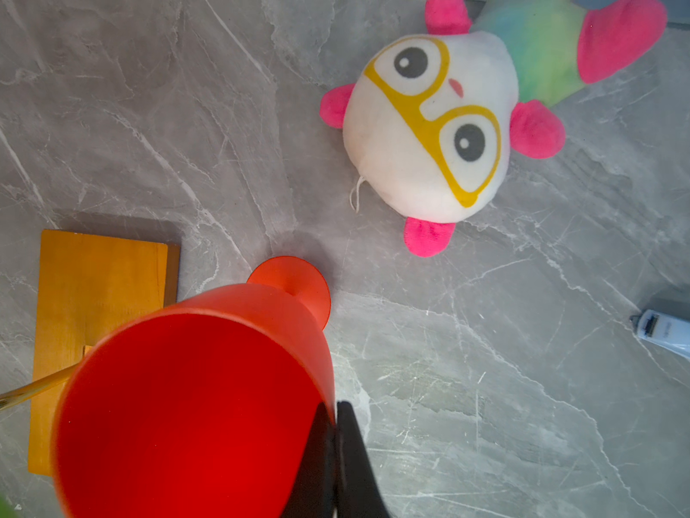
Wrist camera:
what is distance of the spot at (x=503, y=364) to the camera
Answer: About 10.3in
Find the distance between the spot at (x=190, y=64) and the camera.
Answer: About 10.1in
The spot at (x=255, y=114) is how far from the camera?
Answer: About 10.1in
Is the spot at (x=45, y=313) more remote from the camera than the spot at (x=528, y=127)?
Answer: Yes
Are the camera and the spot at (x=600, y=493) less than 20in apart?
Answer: Yes
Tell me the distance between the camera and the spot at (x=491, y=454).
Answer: About 10.5in
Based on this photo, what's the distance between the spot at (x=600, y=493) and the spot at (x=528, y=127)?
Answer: About 11.7in
